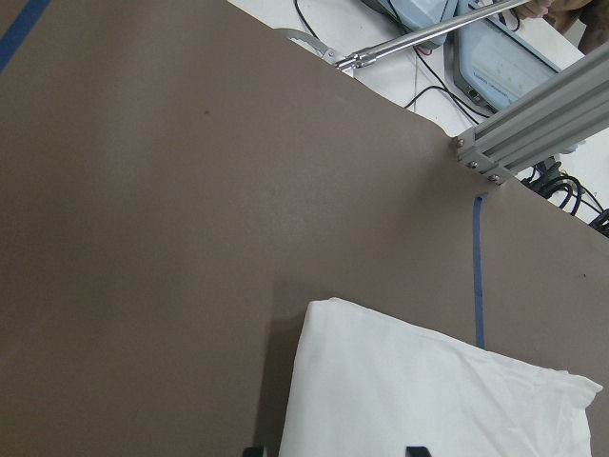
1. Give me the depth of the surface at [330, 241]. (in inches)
13.2
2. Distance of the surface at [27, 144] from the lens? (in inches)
9.7
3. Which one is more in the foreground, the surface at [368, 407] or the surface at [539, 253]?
surface at [368, 407]
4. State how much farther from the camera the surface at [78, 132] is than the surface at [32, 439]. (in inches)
2.4
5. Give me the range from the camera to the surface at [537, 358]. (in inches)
16.3
